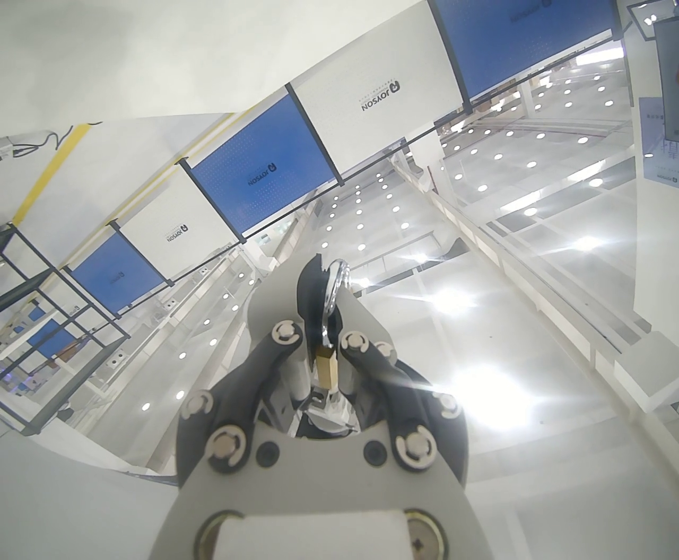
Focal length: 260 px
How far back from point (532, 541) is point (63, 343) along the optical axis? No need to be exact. about 2.0 m
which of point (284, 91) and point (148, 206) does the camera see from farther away point (148, 206)
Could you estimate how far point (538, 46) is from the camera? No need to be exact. about 2.0 m
